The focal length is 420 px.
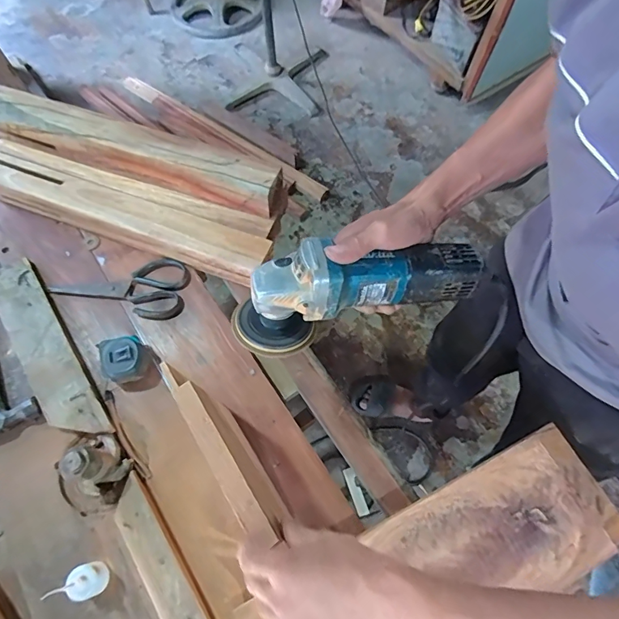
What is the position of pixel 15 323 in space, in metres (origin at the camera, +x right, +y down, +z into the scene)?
(-0.452, 0.021, 0.633)

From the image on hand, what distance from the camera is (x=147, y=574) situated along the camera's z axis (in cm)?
50.0

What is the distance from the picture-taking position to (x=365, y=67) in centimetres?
190.7

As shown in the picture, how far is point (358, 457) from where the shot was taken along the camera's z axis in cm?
58.1

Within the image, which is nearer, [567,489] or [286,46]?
[567,489]

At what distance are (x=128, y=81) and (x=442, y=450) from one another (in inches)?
80.36

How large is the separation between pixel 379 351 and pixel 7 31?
239.9 centimetres

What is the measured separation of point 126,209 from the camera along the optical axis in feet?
2.22

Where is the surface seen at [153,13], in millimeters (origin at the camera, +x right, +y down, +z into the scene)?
(-788, -1495, 2073)

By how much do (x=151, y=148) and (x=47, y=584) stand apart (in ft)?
2.04

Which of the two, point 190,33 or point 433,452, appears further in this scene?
point 190,33

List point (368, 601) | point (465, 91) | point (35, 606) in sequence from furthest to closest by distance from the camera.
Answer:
point (465, 91), point (35, 606), point (368, 601)

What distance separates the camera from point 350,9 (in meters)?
2.06

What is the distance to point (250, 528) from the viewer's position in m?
0.40

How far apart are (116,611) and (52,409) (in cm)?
27.2

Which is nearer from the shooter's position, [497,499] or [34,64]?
[497,499]

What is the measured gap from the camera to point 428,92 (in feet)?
6.11

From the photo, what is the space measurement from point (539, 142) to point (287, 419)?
1.513ft

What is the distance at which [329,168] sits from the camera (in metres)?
1.69

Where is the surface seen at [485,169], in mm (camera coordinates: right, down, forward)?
(180, -144, 428)

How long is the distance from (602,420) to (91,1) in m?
2.73

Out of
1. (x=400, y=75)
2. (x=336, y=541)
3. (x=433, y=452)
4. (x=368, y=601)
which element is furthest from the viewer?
(x=400, y=75)

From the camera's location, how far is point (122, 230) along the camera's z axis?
2.215ft
